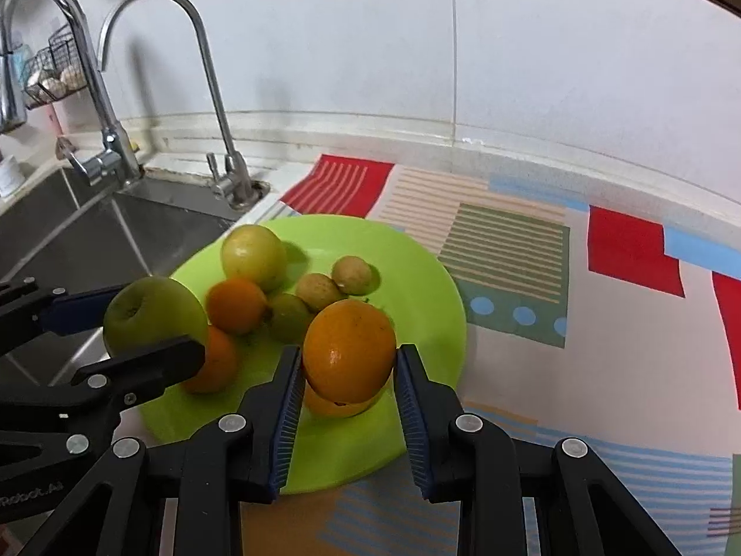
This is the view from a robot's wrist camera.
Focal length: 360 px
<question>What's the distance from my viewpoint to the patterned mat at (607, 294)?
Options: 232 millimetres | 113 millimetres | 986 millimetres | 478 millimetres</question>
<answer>232 millimetres</answer>
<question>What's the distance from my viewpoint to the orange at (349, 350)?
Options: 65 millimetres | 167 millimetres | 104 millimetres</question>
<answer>104 millimetres</answer>
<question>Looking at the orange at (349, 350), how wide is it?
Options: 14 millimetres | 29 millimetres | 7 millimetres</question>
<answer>29 millimetres</answer>
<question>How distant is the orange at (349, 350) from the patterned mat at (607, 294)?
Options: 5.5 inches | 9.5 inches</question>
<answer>9.5 inches</answer>
